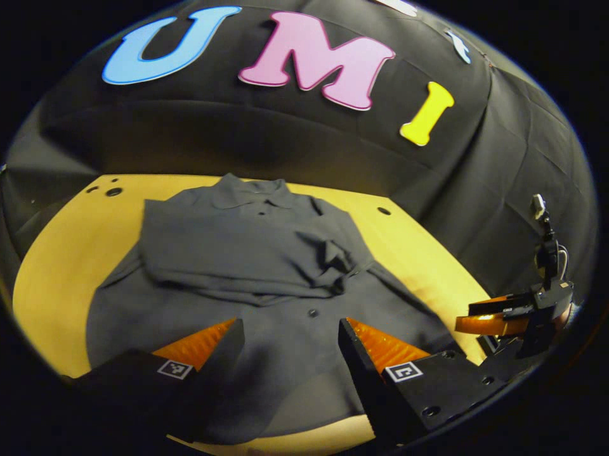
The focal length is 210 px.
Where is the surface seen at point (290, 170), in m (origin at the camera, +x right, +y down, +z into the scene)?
(-0.042, -0.200, 0.593)

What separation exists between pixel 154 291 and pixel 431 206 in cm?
94.6

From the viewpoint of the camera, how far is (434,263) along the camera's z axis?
1.554 feet

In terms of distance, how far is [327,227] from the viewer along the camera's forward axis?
1.316 feet

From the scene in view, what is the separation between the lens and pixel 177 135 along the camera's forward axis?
402 mm

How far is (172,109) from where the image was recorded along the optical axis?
0.332 meters

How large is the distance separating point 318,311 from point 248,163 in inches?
18.96

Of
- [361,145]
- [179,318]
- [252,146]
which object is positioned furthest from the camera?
[361,145]

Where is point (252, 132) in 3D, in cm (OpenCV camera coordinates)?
(-13.0, -28.4, 46.1)

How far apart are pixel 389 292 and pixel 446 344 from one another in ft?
0.522

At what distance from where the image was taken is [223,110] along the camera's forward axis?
386 millimetres

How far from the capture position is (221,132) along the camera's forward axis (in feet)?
1.431

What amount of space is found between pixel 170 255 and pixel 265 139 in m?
0.417

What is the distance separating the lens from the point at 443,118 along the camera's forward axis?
0.489 meters

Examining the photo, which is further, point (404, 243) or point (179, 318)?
point (404, 243)

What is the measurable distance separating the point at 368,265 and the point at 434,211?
23.51 inches

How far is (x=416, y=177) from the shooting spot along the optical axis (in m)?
0.711

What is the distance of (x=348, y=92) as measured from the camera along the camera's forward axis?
0.407 meters

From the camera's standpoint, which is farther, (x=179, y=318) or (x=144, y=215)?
(x=144, y=215)

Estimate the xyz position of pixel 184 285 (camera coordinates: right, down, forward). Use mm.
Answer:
(-147, 80, 209)

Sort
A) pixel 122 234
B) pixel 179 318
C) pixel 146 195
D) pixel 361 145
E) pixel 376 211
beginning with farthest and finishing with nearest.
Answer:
pixel 376 211 > pixel 361 145 > pixel 146 195 > pixel 122 234 > pixel 179 318

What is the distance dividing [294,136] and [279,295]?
0.457 metres

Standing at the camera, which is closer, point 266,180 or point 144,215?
point 144,215
